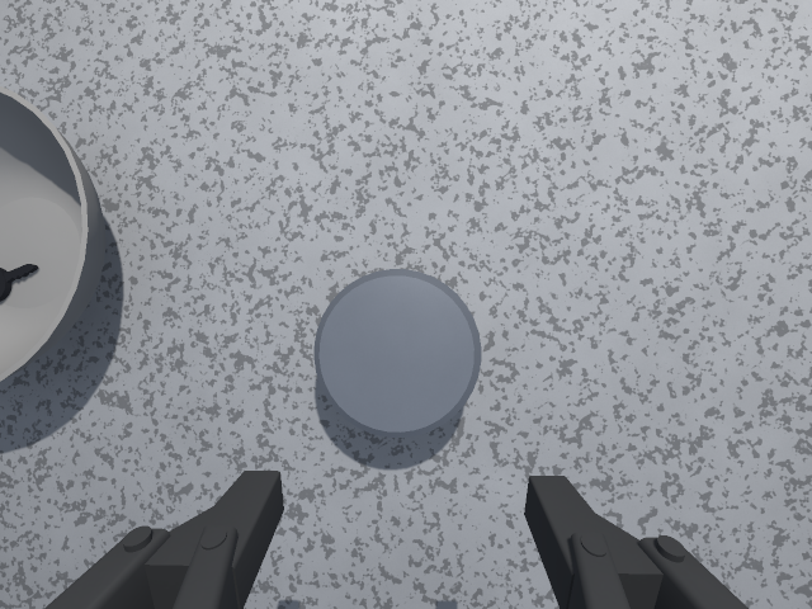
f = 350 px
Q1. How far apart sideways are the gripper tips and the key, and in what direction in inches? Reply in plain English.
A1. Just about 9.6 inches left.

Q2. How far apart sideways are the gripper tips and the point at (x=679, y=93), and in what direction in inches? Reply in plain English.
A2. Just about 6.3 inches right.

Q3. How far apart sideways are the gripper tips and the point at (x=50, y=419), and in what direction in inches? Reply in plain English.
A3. Just about 8.8 inches left.

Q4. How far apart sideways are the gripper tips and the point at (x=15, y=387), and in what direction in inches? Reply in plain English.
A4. Just about 9.7 inches left.

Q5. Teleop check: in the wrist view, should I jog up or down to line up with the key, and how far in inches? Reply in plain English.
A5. Around 1.2 inches up, I think.

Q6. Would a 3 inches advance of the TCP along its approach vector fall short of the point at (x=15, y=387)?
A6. yes

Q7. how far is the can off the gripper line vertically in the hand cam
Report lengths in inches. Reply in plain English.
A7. That's 0.1 inches up, gripper frame.

